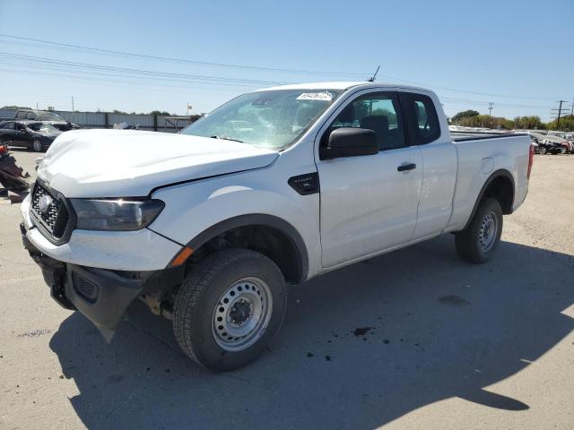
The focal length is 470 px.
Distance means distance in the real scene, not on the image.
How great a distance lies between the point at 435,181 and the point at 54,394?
11.7 ft

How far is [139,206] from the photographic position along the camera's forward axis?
8.38ft

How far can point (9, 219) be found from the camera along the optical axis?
7172 millimetres

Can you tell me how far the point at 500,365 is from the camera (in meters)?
3.34

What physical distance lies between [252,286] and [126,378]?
1.02m

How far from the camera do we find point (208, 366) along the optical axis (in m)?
3.01

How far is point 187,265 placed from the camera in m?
3.09

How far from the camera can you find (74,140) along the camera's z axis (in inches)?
138

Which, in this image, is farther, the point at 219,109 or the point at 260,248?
the point at 219,109

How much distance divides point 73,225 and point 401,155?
270 cm

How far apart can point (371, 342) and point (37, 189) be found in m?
2.77

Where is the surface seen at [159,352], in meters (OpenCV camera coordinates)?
(-0.93, 1.00, 3.38)

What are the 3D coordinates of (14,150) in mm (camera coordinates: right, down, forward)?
(-13025, -3111, 22250)

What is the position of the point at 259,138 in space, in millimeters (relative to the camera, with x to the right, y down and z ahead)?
(-212, -595, 3607)

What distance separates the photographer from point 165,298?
304cm

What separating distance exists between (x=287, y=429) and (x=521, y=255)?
187 inches

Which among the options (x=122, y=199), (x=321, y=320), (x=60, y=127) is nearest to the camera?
(x=122, y=199)

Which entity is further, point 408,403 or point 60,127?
point 60,127

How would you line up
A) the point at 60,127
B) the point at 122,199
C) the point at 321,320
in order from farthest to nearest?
the point at 60,127 > the point at 321,320 > the point at 122,199

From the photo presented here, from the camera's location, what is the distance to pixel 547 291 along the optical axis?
4.86 meters

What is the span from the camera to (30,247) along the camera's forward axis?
3182 mm

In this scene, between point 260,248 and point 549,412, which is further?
point 260,248

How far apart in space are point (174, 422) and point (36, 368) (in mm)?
1149
